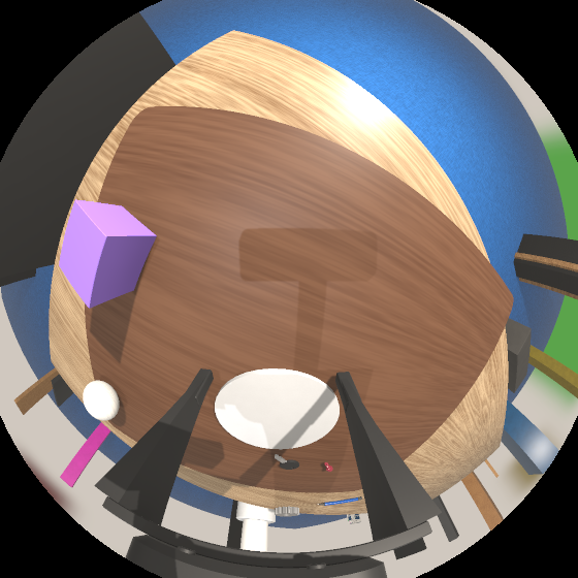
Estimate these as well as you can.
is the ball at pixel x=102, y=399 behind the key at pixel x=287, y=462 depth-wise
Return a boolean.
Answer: false
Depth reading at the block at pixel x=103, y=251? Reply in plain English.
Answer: The picture puts the block at pixel x=103, y=251 at a depth of 61mm.
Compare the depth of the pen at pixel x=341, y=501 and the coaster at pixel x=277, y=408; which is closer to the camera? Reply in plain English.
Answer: Of the coaster at pixel x=277, y=408 and the pen at pixel x=341, y=501, the one nearer the lens is the coaster.
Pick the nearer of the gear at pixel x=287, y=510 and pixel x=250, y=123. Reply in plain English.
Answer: Between the gear at pixel x=287, y=510 and pixel x=250, y=123, the one that comes first in depth is pixel x=250, y=123.
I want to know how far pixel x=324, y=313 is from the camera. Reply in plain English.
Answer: The distance between the lens and pixel x=324, y=313 is 114mm.
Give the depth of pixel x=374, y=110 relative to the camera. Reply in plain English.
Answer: Seen from the camera, pixel x=374, y=110 lies at a depth of 86mm.
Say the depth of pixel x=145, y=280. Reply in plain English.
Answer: Pixel x=145, y=280 lies at roughly 106mm from the camera.
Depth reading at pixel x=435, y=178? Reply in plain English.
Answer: The range from the camera to pixel x=435, y=178 is 97mm.
